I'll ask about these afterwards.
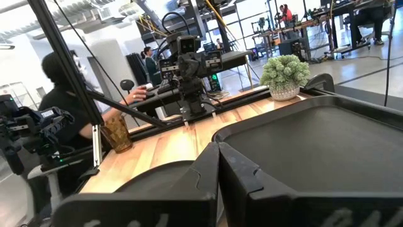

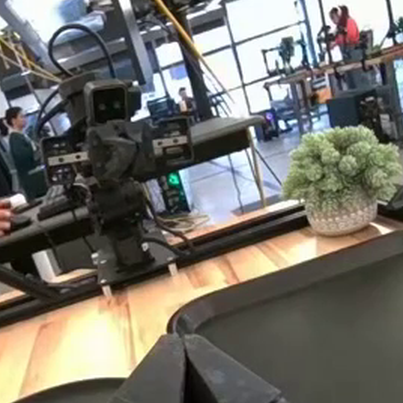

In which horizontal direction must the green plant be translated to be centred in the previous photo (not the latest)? left
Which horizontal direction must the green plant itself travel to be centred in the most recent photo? left
